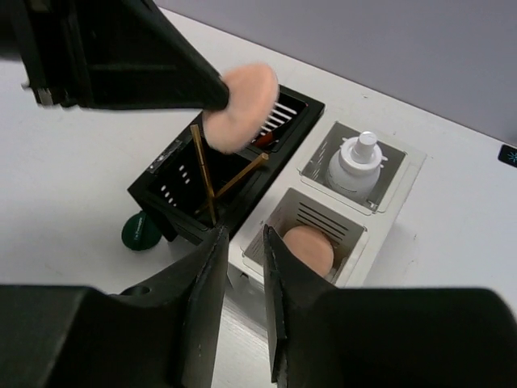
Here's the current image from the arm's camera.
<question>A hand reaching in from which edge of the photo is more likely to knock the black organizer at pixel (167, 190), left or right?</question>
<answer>left</answer>
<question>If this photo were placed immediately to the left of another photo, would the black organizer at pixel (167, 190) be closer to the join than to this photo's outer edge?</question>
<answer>no</answer>
